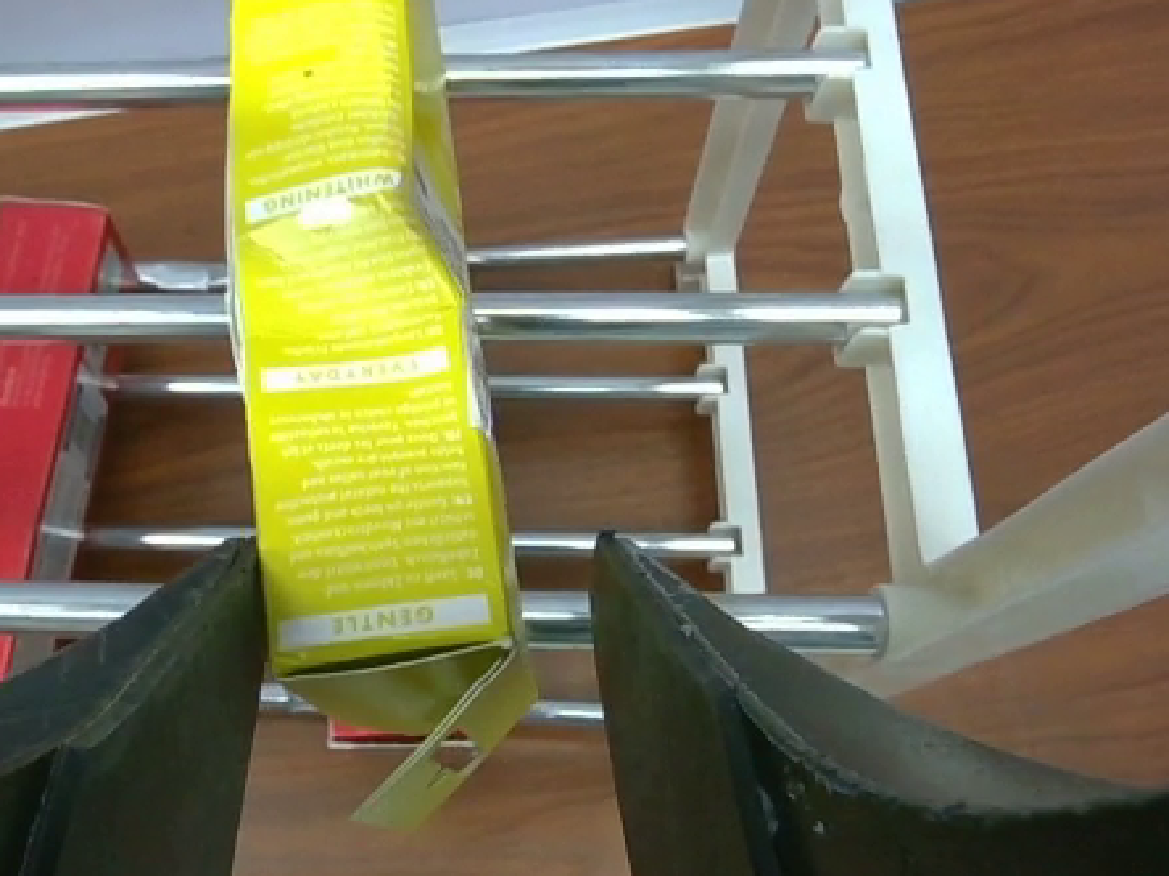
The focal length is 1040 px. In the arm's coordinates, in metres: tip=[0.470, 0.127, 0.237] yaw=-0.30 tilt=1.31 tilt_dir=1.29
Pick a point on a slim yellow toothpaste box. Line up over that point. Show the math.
Slim yellow toothpaste box: pixel (381, 523)
Where the gripper would land: (425, 560)
Gap right in the picture ≈ -0.006 m
Gap up in the picture ≈ 0.001 m
Picture right, in the arm's axes = (cos(yaw), sin(yaw)) = (cos(-0.30), sin(-0.30)) = (0.955, -0.296)
Picture up, in the arm's axes = (-sin(yaw), cos(yaw)) = (0.296, 0.955)
Move = gap right × picture right + gap up × picture up = -0.006 × (0.955, -0.296) + 0.001 × (0.296, 0.955) = (-0.005, 0.003) m
Goal = tip + move = (0.470, 0.127) + (-0.005, 0.003) = (0.465, 0.130) m
Distance to move = √((-0.005)² + 0.003²) = 0.006 m
Lined up to begin with (within 0.02 m)? 0.006 < 0.02, so yes
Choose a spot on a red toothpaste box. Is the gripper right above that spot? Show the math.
Red toothpaste box: pixel (19, 439)
Where the gripper would land: (425, 560)
Gap right in the picture ≈ -0.137 m
Gap up in the picture ≈ 0.085 m
Picture right, in the arm's axes = (cos(yaw), sin(yaw)) = (cos(-0.30), sin(-0.30)) = (0.955, -0.296)
Picture up, in the arm's axes = (-sin(yaw), cos(yaw)) = (0.296, 0.955)
Move = gap right × picture right + gap up × picture up = -0.137 × (0.955, -0.296) + 0.085 × (0.296, 0.955) = (-0.106, 0.122) m
Goal = tip + move = (0.470, 0.127) + (-0.106, 0.122) = (0.364, 0.249) m
Distance to move = √((-0.106)² + 0.122²) = 0.162 m
Lined up (within 0.02 m)? 0.162 ≥ 0.02, so no
